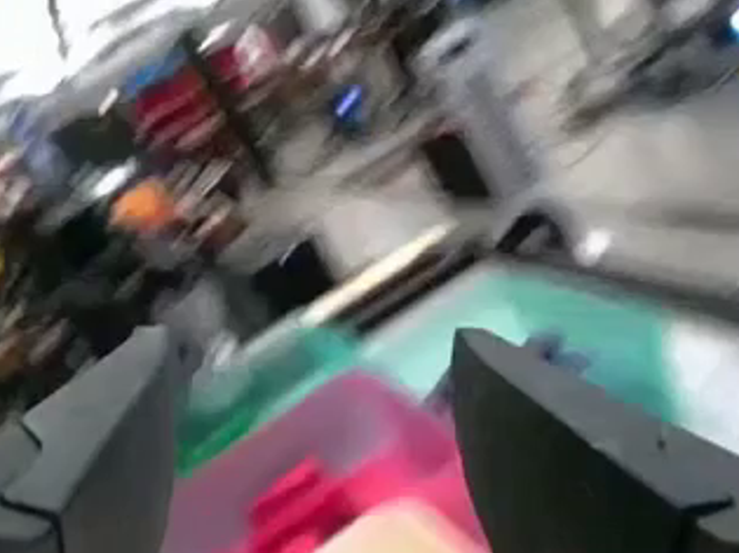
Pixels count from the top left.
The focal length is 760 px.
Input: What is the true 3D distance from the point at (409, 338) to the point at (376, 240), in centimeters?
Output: 278.4 centimeters.
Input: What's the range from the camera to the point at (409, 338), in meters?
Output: 0.742 meters.
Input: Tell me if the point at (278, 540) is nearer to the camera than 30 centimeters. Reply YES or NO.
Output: NO.
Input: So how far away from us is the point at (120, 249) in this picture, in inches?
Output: 23.6 inches.
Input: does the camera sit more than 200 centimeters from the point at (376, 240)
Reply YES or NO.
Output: YES.
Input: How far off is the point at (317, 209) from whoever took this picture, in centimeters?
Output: 427.1 centimeters.
